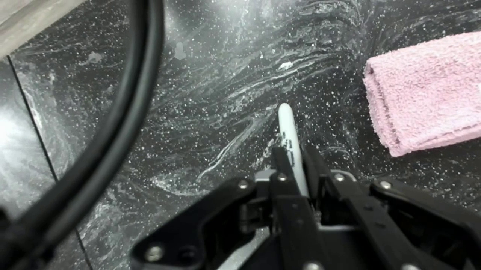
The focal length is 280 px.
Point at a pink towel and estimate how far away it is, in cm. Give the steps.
Position in the image: (423, 78)
Endpoints: (418, 44), (442, 145)
Span in the image = √((442 − 418)² + (145 − 44)²) = 104 px
Real span ≈ 7.7 cm
Distance = focal length × real span / span in the image = 280 × 7.7 / 104 = 20.7 cm
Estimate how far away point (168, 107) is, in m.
0.27
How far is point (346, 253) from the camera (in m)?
0.09
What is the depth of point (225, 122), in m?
0.26
